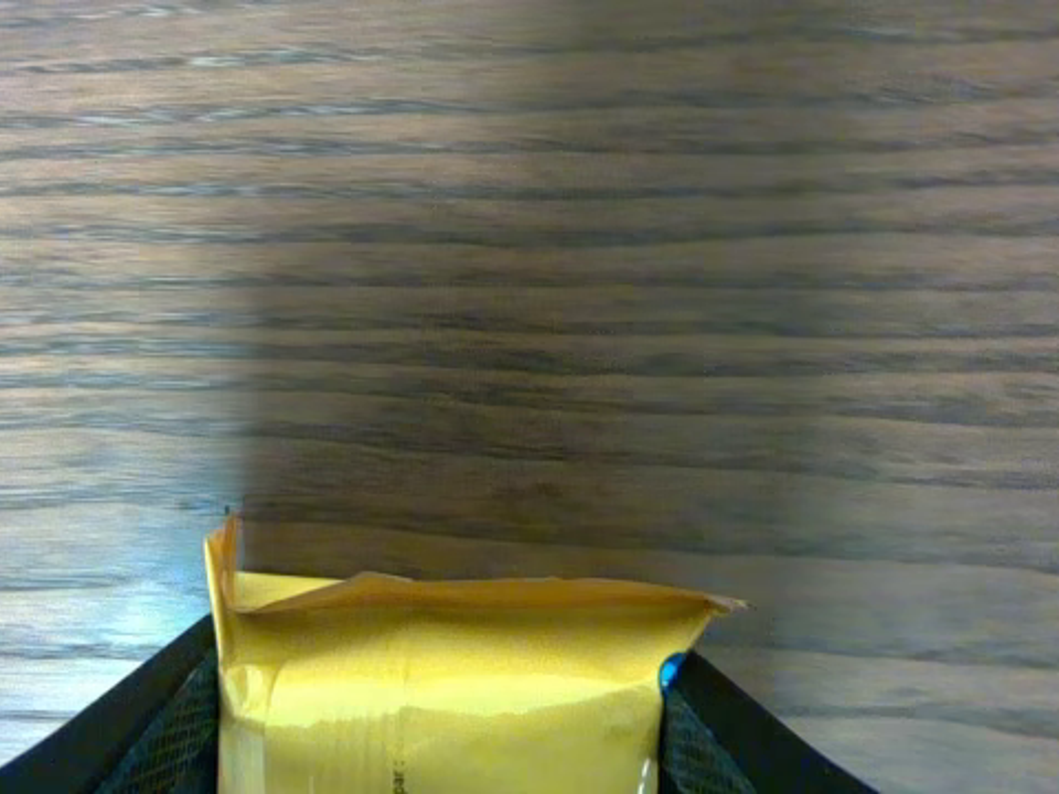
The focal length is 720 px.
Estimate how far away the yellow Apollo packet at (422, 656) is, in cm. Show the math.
Actual size ~ 5.0 cm
Opposite edges: (219, 656), (669, 656)
Apparent size = 669 - 219 = 450 px
Depth = focal length * actual size / apparent size = 720 * 5.0 / 450 = 8.0 cm
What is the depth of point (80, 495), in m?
0.10
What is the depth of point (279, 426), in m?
0.10
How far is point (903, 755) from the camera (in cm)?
9.7
